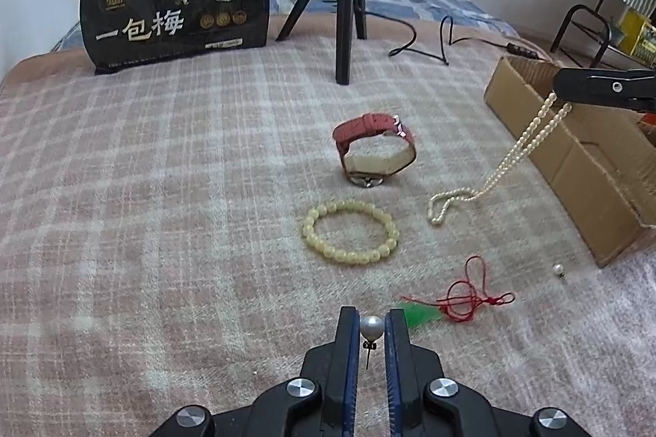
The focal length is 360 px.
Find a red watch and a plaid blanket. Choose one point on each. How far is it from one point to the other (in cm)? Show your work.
Red watch: pixel (365, 171), depth: about 26.7 cm
Plaid blanket: pixel (119, 267), depth: about 18.2 cm
Offset in the image plane: about 16.9 cm
Depth offset = 26.7 - 18.2 = 8.5 cm
Distance = sqrt(offset in the image plane^2 + depth offset^2) = sqrt(16.9^2 + 8.5^2) = 18.9 cm
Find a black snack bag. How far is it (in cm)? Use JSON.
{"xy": [160, 2], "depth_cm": 28.1}
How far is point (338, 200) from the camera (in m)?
0.252
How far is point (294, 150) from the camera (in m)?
0.275
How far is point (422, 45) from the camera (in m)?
0.460
